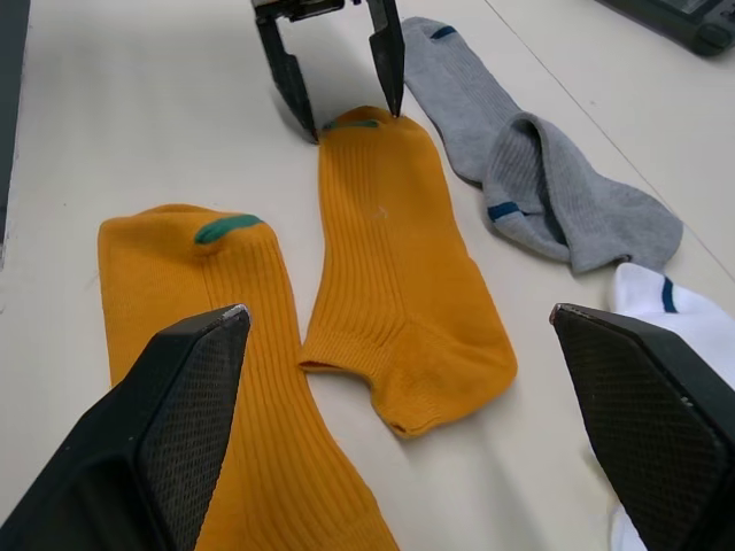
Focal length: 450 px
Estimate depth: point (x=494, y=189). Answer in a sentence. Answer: Looking through the camera, point (x=494, y=189) is about 263 millimeters away.
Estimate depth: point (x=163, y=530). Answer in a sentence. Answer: Looking through the camera, point (x=163, y=530) is about 61 millimeters away.
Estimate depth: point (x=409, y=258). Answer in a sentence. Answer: Looking through the camera, point (x=409, y=258) is about 234 millimeters away.
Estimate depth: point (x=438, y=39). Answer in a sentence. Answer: Looking through the camera, point (x=438, y=39) is about 372 millimeters away.
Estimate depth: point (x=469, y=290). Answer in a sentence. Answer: Looking through the camera, point (x=469, y=290) is about 223 millimeters away.
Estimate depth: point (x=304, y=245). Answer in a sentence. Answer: Looking through the camera, point (x=304, y=245) is about 229 millimeters away.
